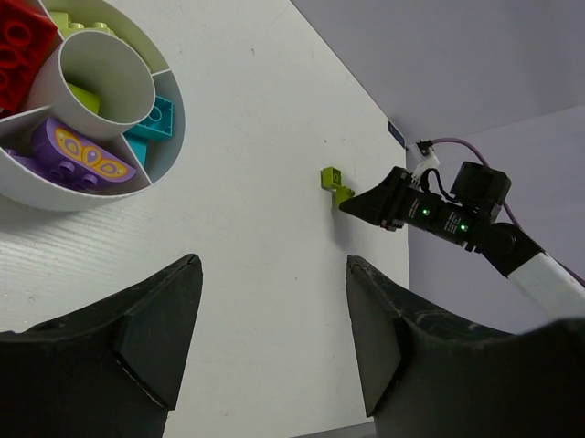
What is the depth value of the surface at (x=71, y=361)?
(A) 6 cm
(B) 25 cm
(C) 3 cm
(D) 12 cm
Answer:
(A) 6 cm
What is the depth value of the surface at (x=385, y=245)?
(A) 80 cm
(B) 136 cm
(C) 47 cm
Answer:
(A) 80 cm
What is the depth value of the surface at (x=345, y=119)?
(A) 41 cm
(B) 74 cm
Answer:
(B) 74 cm
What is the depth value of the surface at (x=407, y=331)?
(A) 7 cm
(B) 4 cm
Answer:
(A) 7 cm
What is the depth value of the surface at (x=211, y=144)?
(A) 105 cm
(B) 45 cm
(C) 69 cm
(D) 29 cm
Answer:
(B) 45 cm
